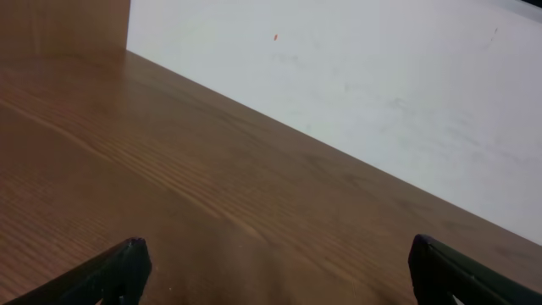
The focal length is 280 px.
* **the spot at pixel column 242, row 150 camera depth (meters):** 0.48
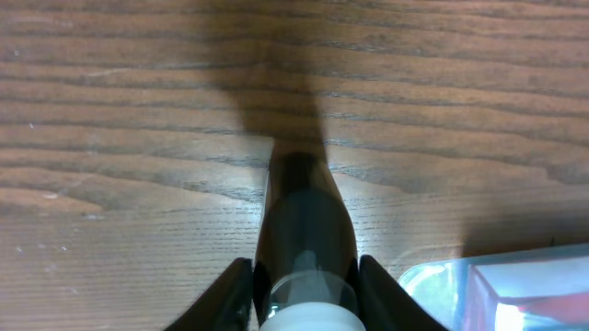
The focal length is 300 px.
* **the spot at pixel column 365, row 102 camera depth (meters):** 0.14
